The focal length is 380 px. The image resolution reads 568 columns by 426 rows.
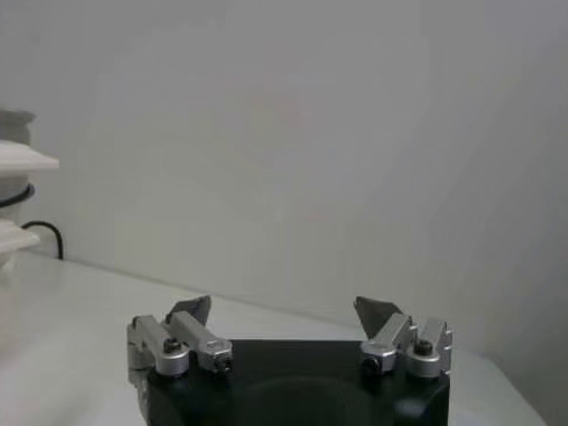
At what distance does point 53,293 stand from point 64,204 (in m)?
0.16

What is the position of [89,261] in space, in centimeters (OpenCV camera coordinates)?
(-30.6, 7.5, 58.0)

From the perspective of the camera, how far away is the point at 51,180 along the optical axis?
566 millimetres

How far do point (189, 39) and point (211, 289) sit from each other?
13.99 inches

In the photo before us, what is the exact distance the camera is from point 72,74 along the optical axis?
540 mm

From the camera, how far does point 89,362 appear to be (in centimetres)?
35.6

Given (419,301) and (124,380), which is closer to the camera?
(124,380)

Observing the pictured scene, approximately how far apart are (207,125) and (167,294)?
0.25m

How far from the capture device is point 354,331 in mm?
528

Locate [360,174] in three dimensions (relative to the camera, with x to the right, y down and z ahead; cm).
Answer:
(10.0, -5.1, 50.4)

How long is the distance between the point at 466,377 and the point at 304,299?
0.22 metres

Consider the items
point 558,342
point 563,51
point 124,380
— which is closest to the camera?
point 124,380

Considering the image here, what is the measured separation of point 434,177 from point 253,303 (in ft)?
0.99

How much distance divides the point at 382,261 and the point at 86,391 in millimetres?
377

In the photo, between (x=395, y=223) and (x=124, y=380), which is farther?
(x=395, y=223)

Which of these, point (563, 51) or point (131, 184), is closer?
point (563, 51)

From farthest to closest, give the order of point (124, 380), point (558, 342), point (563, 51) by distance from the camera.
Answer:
1. point (558, 342)
2. point (563, 51)
3. point (124, 380)

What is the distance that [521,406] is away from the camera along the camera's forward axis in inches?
16.82

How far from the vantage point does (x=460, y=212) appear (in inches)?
19.56

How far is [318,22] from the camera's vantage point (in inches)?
18.83

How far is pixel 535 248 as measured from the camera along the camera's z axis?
0.49m

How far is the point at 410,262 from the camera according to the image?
20.36 inches

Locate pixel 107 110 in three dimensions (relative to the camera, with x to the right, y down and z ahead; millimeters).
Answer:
(-259, -150, 541)
